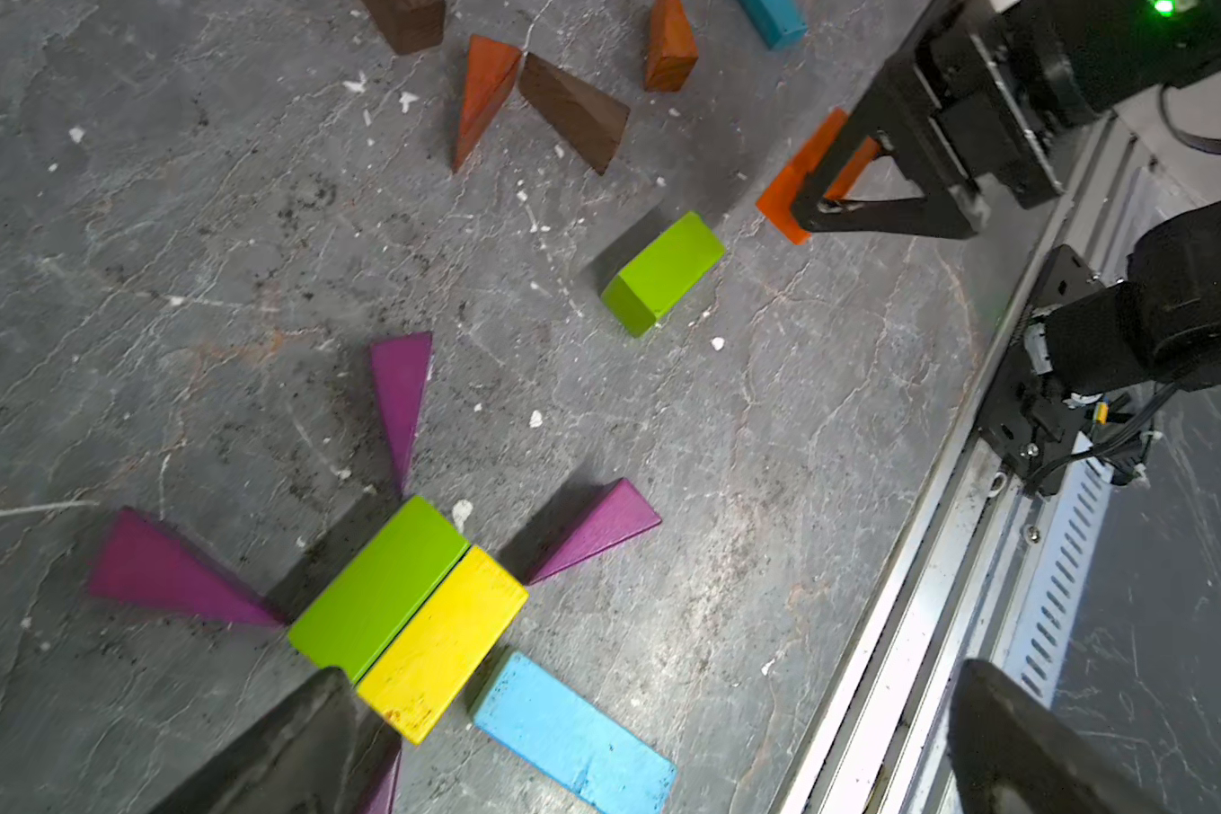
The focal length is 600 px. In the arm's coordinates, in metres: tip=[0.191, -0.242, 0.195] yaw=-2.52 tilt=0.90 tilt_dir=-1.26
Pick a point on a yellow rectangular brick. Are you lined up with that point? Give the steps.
Yellow rectangular brick: pixel (445, 642)
Spot straight below the gripper: (497, 651)
Offset right in the picture ≈ -0.023 m
Offset up in the picture ≈ 0.004 m
Picture right, in the arm's axes = (cos(yaw), sin(yaw)) = (cos(-2.52), sin(-2.52)) = (-0.813, -0.582)
Picture up, in the arm's axes = (-sin(yaw), cos(yaw)) = (0.582, -0.813)
Move = offset right · picture right + offset up · picture up = -0.023 · (-0.813, -0.582) + 0.004 · (0.582, -0.813) = (0.021, 0.010) m
Goal = tip + move = (0.191, -0.242) + (0.021, 0.010) = (0.212, -0.232) m
Distance to move = √(0.021² + 0.010²) = 0.023 m
Lined up (within 0.02 m)? 0.023 ≥ 0.02, so no
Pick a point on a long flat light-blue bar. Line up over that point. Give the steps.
Long flat light-blue bar: pixel (575, 741)
Spot straight below the gripper: (497, 651)
Offset right in the picture ≈ 0.033 m
Offset up in the picture ≈ -0.032 m
Picture right, in the arm's axes = (cos(yaw), sin(yaw)) = (cos(-2.52), sin(-2.52)) = (-0.813, -0.582)
Picture up, in the arm's axes = (-sin(yaw), cos(yaw)) = (0.582, -0.813)
Move = offset right · picture right + offset up · picture up = 0.033 · (-0.813, -0.582) + (-0.032) · (0.582, -0.813) = (-0.045, 0.007) m
Goal = tip + move = (0.191, -0.242) + (-0.045, 0.007) = (0.146, -0.235) m
Distance to move = √((-0.045)² + 0.007²) = 0.046 m
Lined up before moving (within 0.02 m)? 0.046 ≥ 0.02, so no
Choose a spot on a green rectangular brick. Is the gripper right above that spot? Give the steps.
Green rectangular brick: pixel (382, 588)
Spot straight below the gripper: (497, 651)
Offset right in the picture ≈ -0.046 m
Offset up in the picture ≈ 0.021 m
Picture right, in the arm's axes = (cos(yaw), sin(yaw)) = (cos(-2.52), sin(-2.52)) = (-0.813, -0.582)
Picture up, in the arm's axes = (-sin(yaw), cos(yaw)) = (0.582, -0.813)
Move = offset right · picture right + offset up · picture up = -0.046 · (-0.813, -0.582) + 0.021 · (0.582, -0.813) = (0.050, 0.010) m
Goal = tip + move = (0.191, -0.242) + (0.050, 0.010) = (0.241, -0.232) m
Distance to move = √(0.050² + 0.010²) = 0.051 m
Lined up (within 0.02 m)? 0.051 ≥ 0.02, so no
